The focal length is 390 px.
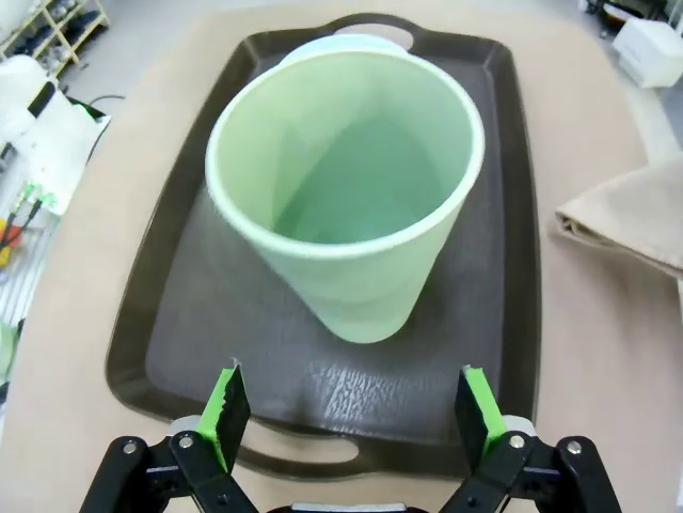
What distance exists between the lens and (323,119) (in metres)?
0.157

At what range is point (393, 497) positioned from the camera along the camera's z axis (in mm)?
205

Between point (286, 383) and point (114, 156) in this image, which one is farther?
point (114, 156)

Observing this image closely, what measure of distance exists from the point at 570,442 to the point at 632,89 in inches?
81.16

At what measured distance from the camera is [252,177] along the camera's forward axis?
144 millimetres

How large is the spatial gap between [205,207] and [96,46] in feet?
9.821

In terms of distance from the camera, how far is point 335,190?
0.652ft

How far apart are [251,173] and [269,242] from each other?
52mm

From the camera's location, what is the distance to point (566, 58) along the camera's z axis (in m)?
0.345

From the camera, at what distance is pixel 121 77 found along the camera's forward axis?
1850mm

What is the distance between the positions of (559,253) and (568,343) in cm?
6.6

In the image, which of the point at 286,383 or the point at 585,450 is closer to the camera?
the point at 585,450

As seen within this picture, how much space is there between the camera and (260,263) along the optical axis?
27.4cm

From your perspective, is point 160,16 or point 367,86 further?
point 160,16

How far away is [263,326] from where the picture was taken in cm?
25.5

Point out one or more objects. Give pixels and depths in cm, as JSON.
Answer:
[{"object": "pale green tumbler", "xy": [347, 204], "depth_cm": 20.9}]

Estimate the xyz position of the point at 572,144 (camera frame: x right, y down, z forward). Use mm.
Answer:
(201, -107, 293)

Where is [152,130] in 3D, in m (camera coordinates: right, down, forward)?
(-0.207, -0.143, 0.359)
